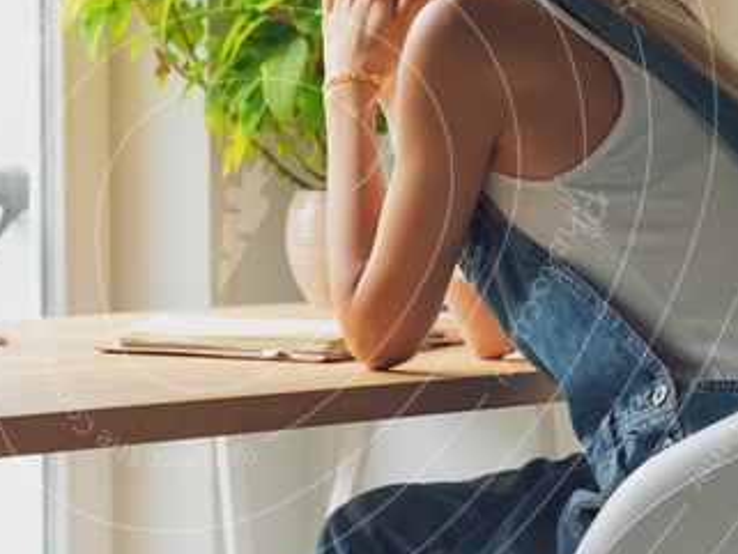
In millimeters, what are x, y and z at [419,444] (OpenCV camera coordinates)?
(59, 196, 2669)

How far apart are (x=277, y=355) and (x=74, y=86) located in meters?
0.99

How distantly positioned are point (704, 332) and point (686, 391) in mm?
45

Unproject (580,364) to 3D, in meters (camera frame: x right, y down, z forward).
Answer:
(0.15, 0.06, 1.68)

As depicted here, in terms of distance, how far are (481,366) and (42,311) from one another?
41.5 inches

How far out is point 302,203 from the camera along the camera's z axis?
2.34 meters

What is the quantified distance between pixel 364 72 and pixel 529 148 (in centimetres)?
24

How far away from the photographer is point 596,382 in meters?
1.68

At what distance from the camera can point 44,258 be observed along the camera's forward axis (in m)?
2.78

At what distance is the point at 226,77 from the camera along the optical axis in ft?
7.89

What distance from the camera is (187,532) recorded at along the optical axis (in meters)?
2.77

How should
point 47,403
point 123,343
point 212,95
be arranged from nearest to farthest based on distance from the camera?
point 47,403 → point 123,343 → point 212,95

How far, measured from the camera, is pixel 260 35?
2366 mm

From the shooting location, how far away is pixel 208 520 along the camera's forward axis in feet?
9.07

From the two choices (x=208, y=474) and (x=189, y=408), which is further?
(x=208, y=474)

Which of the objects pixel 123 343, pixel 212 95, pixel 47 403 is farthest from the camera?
pixel 212 95

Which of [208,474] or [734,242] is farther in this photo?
[208,474]

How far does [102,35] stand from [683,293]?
1.27 m

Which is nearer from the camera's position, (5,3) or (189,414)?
(189,414)

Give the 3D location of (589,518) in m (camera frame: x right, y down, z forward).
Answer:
(0.15, 0.17, 1.60)

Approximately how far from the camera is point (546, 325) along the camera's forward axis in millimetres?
1689

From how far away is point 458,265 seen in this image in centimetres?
182

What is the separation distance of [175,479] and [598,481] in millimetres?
1207
